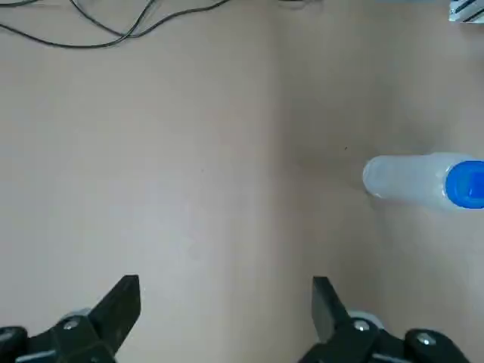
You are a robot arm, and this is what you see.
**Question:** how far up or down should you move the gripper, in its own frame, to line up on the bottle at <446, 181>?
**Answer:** 0.028 m up

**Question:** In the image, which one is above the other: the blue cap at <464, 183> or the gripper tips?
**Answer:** The blue cap at <464, 183>

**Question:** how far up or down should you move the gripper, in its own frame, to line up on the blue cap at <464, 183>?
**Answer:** 0.027 m up

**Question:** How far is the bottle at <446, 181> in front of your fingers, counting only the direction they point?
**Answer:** 0.231 m

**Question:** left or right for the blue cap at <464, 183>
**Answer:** Right

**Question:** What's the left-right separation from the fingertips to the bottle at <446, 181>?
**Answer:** 0.268 m right

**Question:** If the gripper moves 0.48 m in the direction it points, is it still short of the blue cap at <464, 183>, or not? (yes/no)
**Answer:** No

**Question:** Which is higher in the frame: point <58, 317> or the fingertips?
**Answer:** The fingertips

